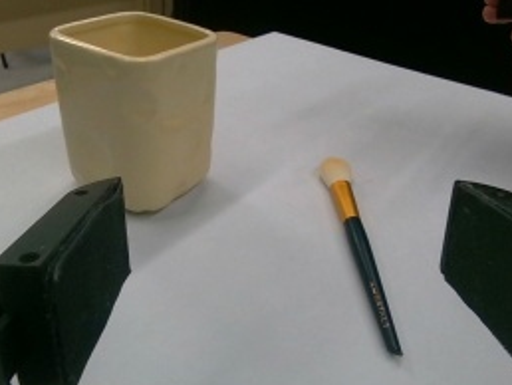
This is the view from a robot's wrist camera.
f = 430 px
1. Would taping a card over the right half of the image leave the cup mostly uncovered?
Yes
2. To push the cup aside, should the gripper travel along the right or left part of the frame?
Left
